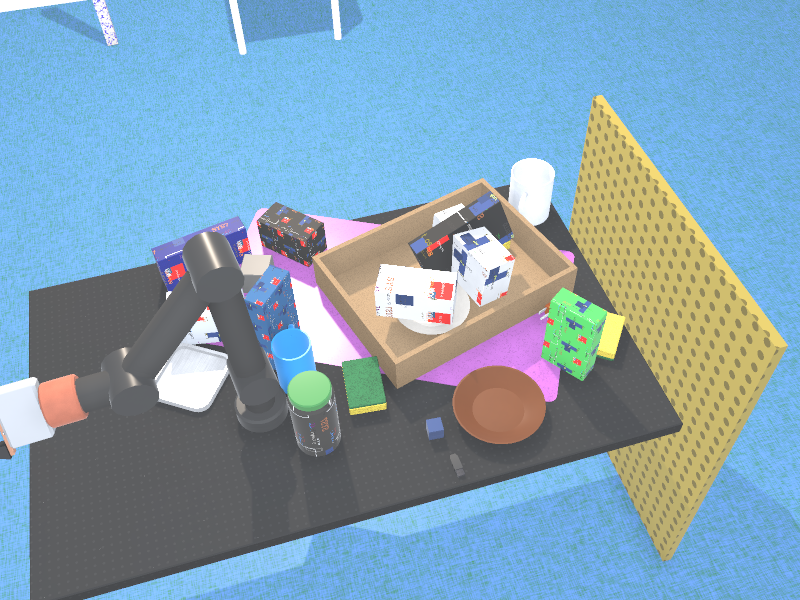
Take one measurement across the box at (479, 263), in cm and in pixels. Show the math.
Physical size ≈ 14.8 cm
Endpoints: (454, 234), (506, 293)
Size in pixels = √((506 − 454)² + (293 − 234)²) = 79 px
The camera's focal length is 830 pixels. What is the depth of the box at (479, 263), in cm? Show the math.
Depth = focal length × physical size ÷ size in pixels = 830 × 14.8 ÷ 79 = 155.5 cm
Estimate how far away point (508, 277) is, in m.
1.525
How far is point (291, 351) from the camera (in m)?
1.482
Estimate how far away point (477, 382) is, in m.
1.469
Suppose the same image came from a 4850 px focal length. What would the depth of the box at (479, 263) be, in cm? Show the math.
Depth = focal length × physical size ÷ size in pixels = 4850 × 14.8 ÷ 79 = 908.6 cm
